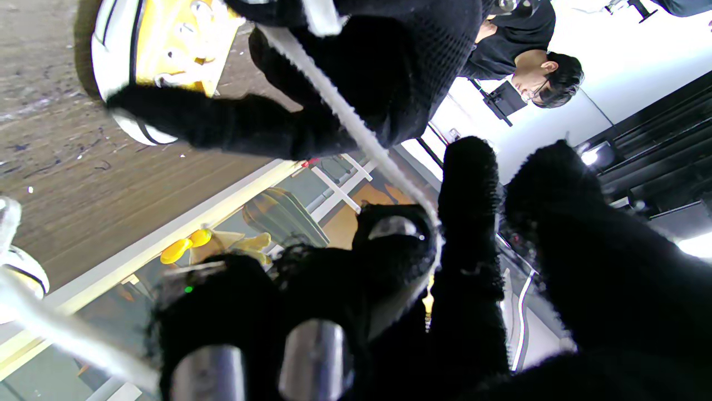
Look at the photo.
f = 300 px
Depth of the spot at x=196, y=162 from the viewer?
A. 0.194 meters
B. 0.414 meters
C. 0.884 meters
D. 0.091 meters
B
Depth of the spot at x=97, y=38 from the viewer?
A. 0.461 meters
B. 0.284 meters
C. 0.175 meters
C
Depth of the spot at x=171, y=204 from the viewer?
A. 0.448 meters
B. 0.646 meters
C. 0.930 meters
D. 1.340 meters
A
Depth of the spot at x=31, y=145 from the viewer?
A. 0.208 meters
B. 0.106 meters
A
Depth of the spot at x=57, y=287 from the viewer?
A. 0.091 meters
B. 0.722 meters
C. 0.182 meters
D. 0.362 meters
D
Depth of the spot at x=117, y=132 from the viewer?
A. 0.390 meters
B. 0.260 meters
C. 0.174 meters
B
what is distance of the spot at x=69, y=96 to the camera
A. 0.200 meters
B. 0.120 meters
A
